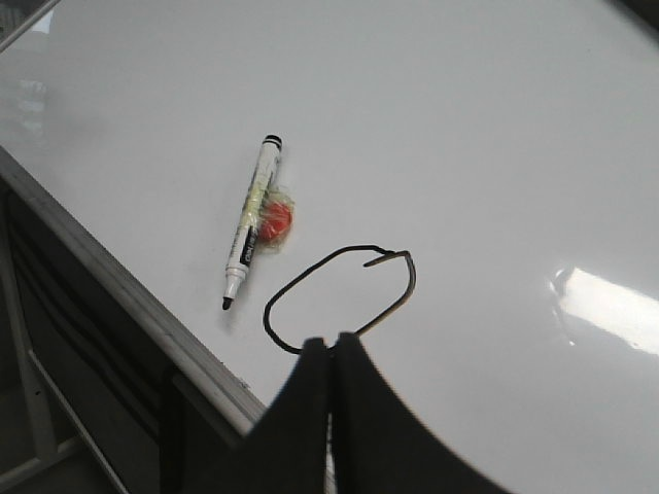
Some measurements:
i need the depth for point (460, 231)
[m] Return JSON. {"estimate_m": 0.311}
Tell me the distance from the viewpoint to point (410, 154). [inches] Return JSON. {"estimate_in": 13.7}
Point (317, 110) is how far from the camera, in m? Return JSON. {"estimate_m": 0.396}
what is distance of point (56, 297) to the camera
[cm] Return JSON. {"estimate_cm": 62.3}
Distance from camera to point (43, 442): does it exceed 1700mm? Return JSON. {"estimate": false}
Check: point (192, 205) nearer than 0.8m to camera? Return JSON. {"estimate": true}
